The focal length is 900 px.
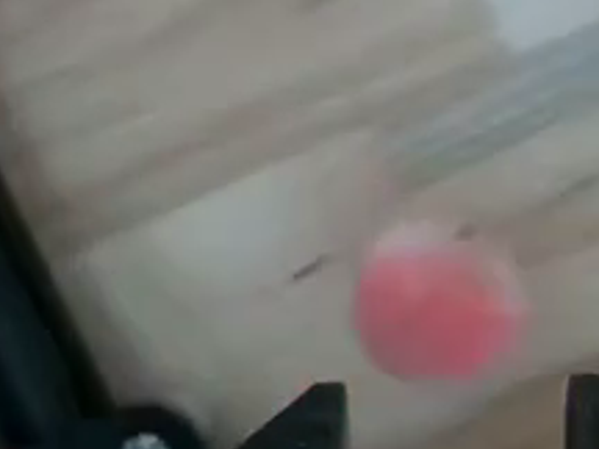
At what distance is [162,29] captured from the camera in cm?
18.3

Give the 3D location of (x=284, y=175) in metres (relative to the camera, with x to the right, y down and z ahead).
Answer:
(-0.003, -0.010, 0.183)

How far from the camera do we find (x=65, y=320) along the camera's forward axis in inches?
7.69

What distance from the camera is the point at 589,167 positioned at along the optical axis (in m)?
0.170

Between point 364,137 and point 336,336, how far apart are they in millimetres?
42

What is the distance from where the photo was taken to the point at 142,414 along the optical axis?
0.573 ft

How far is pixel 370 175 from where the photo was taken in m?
0.180

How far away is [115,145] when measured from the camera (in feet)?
0.622

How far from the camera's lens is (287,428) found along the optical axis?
9.0 centimetres

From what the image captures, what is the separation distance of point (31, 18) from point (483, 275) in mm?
106

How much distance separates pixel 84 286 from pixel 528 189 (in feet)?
0.313

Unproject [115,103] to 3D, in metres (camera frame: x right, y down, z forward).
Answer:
(-0.037, -0.024, 0.188)

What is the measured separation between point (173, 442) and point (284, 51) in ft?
0.259

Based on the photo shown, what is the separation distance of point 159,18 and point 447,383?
0.309 ft

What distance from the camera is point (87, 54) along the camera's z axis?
0.615ft

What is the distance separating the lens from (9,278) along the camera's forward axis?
0.602 feet

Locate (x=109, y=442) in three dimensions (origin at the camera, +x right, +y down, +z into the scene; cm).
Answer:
(-3.6, 4.2, 17.3)

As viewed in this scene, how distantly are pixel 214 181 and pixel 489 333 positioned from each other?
0.064m
